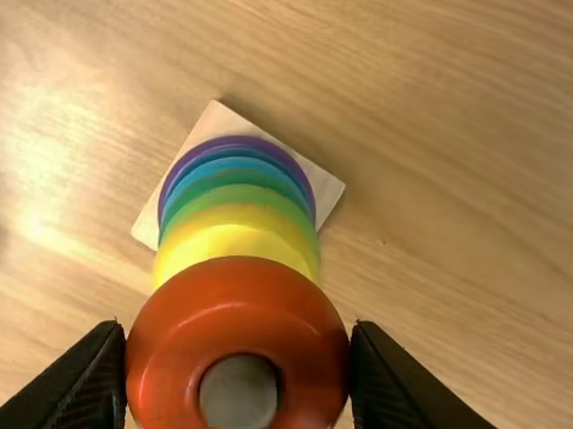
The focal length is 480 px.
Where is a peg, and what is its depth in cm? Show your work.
Location: (238, 397)
Endpoints: (199, 396), (277, 396)
Span in the image = 277 - 199 = 78 px
True span ≈ 1.4 cm
Depth = focal length · true span / span in the image = 480 · 1.4 / 78 = 8.6 cm
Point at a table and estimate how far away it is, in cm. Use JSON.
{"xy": [466, 62], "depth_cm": 25.7}
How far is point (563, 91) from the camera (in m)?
0.259
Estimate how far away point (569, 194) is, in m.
0.268
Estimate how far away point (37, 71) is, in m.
0.257
